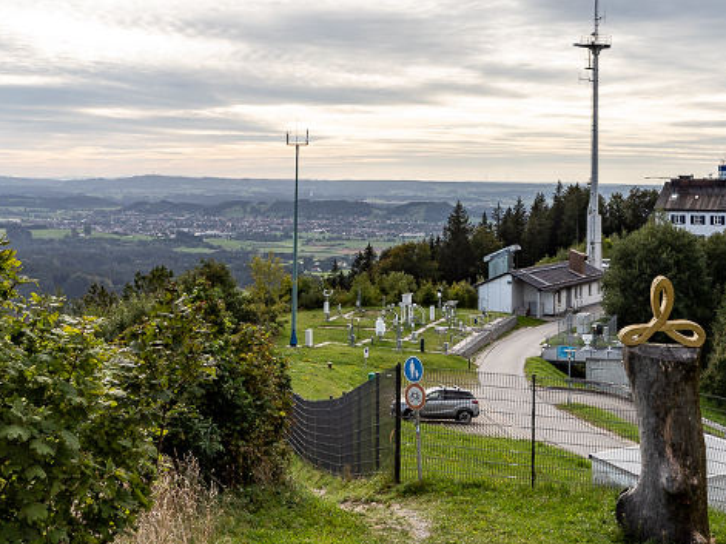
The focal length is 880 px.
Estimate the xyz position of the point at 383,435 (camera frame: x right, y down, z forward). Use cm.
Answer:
(30, 243, 1316)

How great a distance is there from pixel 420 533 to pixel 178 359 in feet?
11.0

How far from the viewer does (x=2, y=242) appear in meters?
5.53

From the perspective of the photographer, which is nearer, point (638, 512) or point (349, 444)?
point (638, 512)

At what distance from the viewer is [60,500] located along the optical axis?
17.1 ft

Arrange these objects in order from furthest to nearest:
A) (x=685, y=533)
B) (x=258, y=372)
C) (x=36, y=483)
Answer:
(x=258, y=372), (x=685, y=533), (x=36, y=483)

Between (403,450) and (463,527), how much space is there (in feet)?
13.2

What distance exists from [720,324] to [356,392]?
3321 cm

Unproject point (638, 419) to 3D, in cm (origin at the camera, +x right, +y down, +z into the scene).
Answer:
(296, 159, 933)

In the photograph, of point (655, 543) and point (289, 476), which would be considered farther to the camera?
point (289, 476)

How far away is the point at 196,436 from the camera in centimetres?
1068

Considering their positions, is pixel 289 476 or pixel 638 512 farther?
pixel 289 476

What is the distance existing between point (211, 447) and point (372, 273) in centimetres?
6707

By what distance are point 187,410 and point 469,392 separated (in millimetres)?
8241

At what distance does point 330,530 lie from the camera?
9.99 m

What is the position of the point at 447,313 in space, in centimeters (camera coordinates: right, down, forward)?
(491, 241, 5084)

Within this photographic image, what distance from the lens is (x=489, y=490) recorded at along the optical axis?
39.3 feet

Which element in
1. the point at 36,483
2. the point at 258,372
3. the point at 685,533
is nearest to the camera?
the point at 36,483

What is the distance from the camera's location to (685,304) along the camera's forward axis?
1803 inches

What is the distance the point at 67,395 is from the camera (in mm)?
5150

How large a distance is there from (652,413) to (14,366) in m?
6.55

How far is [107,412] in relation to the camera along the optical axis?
5748 mm

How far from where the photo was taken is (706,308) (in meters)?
46.7
